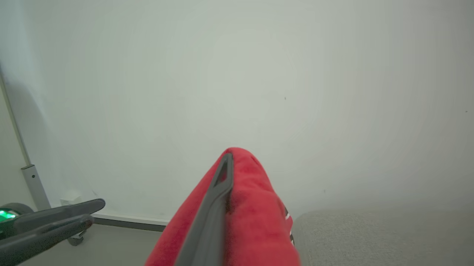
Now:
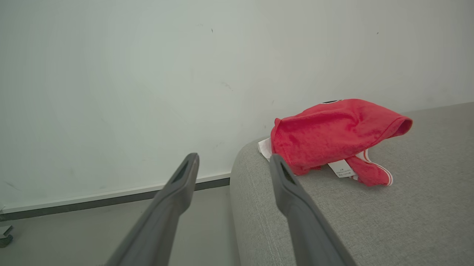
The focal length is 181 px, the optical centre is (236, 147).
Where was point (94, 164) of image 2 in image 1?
[162, 193]
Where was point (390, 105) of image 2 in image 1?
out of view
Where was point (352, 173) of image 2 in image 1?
out of view
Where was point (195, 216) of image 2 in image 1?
out of view
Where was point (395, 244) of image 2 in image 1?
out of view
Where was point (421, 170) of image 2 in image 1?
out of view
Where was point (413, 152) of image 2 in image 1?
out of view
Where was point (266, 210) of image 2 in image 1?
out of view
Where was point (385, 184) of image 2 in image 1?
out of view
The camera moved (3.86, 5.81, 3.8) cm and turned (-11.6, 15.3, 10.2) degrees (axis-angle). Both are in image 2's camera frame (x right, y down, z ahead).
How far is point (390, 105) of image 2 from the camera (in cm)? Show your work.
Match in image 1: out of view, so can't triangulate
Depth by eye ≈ 71.6 cm
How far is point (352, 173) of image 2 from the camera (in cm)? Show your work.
Match in image 1: out of view, so can't triangulate
Depth by eye ≈ 24.5 cm
